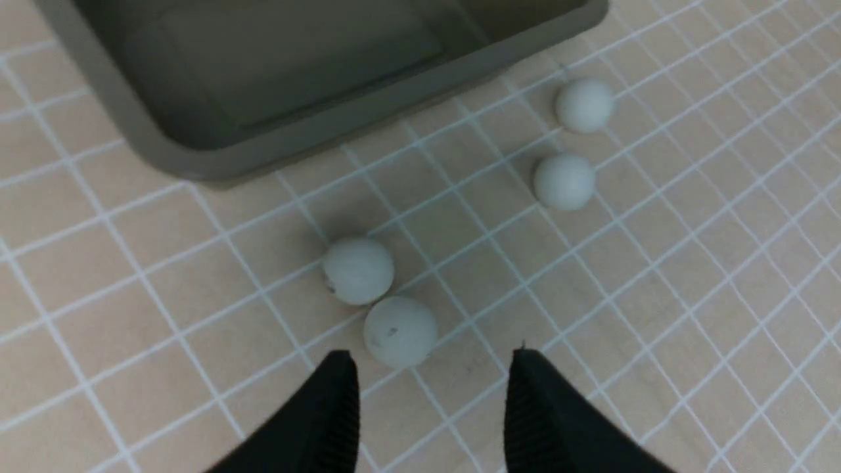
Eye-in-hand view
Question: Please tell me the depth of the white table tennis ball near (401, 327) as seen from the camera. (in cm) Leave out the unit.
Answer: 30.9

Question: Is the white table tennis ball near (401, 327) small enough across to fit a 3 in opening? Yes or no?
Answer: yes

